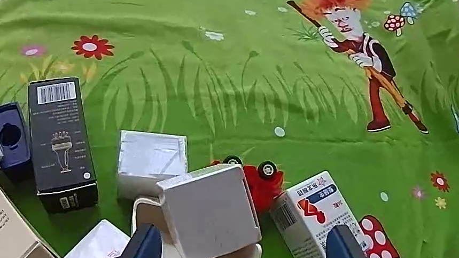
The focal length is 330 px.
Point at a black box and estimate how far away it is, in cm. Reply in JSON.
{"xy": [65, 179], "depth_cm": 17.3}
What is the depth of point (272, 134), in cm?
29.2
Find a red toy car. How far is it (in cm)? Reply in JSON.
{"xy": [264, 179], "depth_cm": 22.7}
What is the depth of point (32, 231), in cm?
10.8
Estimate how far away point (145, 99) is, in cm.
26.7
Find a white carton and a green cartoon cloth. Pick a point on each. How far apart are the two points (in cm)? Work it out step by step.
White carton: pixel (311, 208), depth ≈ 22.0 cm
Green cartoon cloth: pixel (216, 3), depth ≈ 36.9 cm
Offset across the image ≈ 22.5 cm
Depth offset = 36.9 - 22.0 = 14.9 cm
Distance = √(offset across the image² + depth offset²) = √(22.5² + 14.9²) = 27.0 cm
